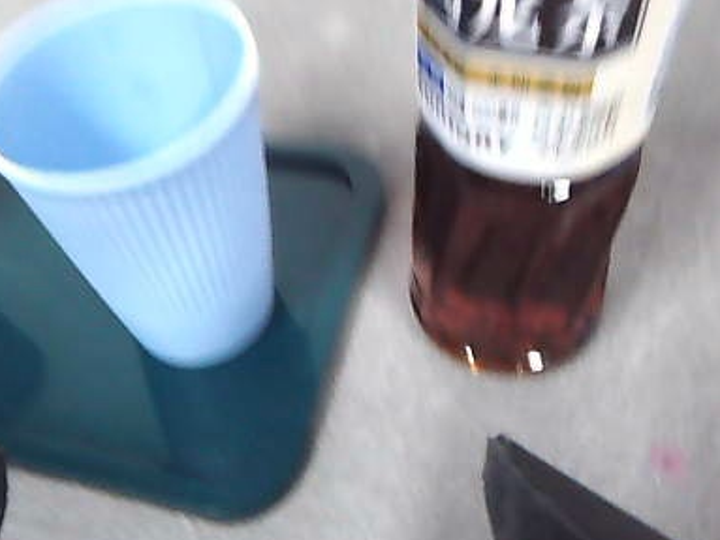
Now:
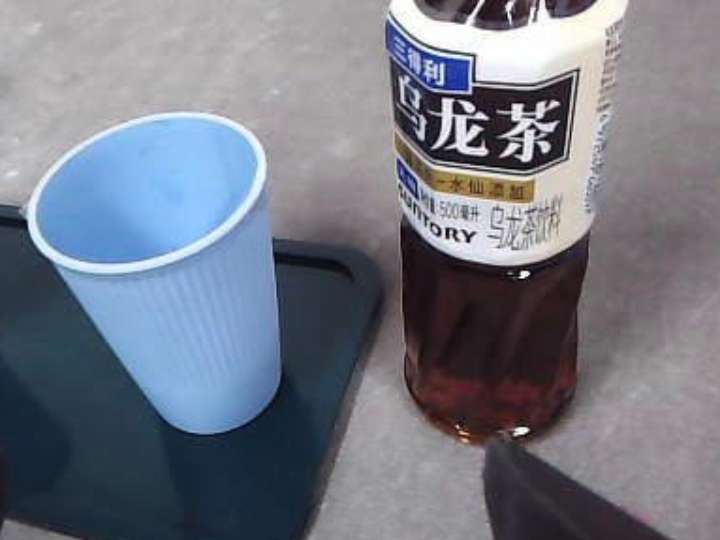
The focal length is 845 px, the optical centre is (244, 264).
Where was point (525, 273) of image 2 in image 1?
[570, 187]
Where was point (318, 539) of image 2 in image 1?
[316, 479]
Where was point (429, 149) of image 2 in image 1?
[464, 33]
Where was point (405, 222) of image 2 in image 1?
[423, 124]
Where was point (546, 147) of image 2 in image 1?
[613, 31]
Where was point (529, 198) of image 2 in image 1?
[585, 95]
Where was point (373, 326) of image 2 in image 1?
[375, 240]
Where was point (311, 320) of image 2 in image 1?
[304, 231]
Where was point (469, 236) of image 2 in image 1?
[504, 142]
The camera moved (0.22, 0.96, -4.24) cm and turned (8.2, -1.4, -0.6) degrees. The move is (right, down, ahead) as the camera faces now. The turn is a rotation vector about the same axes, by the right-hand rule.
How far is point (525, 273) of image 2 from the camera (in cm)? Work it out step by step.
In image 1: (570, 187)
Lens distortion: small
Corrected for the turn = (570, 187) rotated by (-8.2, 1.4, 0.6) degrees = (593, 312)
Shift in x = 593 - 525 = 68 px
Pixels from centre = 593 - 244 = 349 px
Depth = (focal length × move right - pixels from centre × move ahead) / shift = (845 × 0.22 - 349 × (-4.24)) / 68 = (185.9 - (-1479.76)) / 68 = 1665.66 / 68 = 24.5 cm
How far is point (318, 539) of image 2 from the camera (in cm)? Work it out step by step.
In image 1: (316, 479)
Lens distortion: small
Corrected for the turn = (316, 479) rotated by (-8.2, 1.4, 0.6) degrees = (338, 615)
Shift in y = 615 - 539 = 76 px
Pixels from centre = 615 - 264 = 351 px
Depth = (focal length × move down - pixels from centre × move ahead) / shift = (845 × 0.96 - 351 × (-4.24)) / 76 = (811.2 - (-1488.24)) / 76 = 2299.44 / 76 = 30.3 cm
